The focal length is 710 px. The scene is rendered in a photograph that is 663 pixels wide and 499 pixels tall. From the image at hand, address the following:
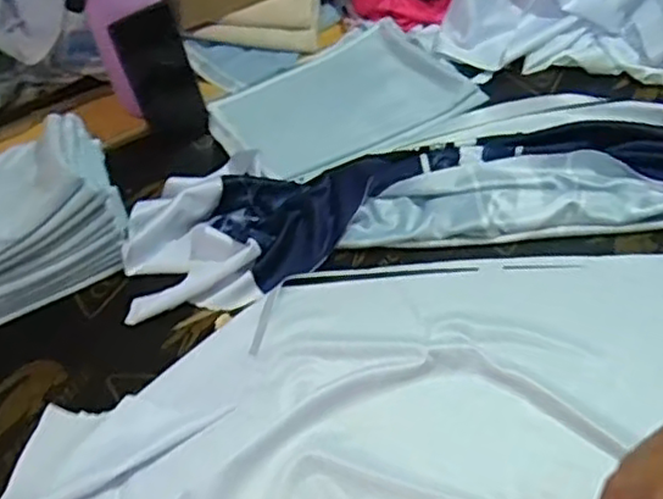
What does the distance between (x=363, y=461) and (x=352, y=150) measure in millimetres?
396

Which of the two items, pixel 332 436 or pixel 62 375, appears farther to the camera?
pixel 62 375

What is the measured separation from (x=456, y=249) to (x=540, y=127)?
21.0cm

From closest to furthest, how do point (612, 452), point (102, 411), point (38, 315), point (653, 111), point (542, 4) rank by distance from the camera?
point (612, 452)
point (102, 411)
point (38, 315)
point (653, 111)
point (542, 4)

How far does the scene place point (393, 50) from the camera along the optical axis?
3.081ft

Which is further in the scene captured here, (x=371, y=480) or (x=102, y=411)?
(x=102, y=411)

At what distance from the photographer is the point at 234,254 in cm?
71.8

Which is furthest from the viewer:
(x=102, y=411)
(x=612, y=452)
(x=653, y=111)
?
(x=653, y=111)

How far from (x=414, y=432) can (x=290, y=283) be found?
201mm

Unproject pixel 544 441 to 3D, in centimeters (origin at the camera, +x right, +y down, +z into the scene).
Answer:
(17.5, 15.8, 59.0)

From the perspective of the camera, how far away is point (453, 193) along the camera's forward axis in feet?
2.531

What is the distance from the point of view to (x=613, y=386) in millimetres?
623

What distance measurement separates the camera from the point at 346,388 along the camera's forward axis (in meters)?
0.635

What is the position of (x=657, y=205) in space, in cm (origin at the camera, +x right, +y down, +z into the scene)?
(33.3, -4.5, 73.6)

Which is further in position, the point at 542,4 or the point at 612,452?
the point at 542,4

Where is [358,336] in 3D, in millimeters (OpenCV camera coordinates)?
(26, 82, 673)

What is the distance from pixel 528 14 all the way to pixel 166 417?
0.701 m

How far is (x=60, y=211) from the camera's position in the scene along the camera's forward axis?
26.30 inches

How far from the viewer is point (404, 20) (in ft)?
3.218

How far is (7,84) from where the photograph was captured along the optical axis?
88.5cm

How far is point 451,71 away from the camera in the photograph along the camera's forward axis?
916mm

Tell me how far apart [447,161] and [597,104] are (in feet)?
0.695

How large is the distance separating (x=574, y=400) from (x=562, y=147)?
12.01 inches
